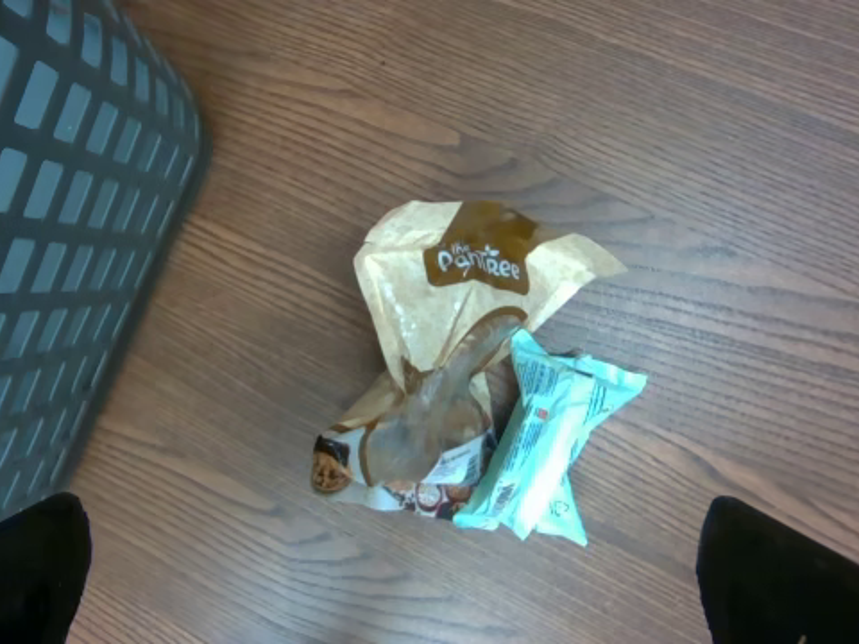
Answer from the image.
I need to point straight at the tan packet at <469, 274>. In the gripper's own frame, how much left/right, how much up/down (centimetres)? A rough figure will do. Right: 4cm, then down: 4cm
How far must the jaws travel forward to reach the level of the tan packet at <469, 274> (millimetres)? ~222mm
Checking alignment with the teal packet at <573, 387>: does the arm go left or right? Right
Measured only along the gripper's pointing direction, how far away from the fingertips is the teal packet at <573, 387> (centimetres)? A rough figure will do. ~21cm
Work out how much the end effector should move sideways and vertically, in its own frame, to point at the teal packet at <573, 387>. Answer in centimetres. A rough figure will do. Right: 11cm, then down: 11cm
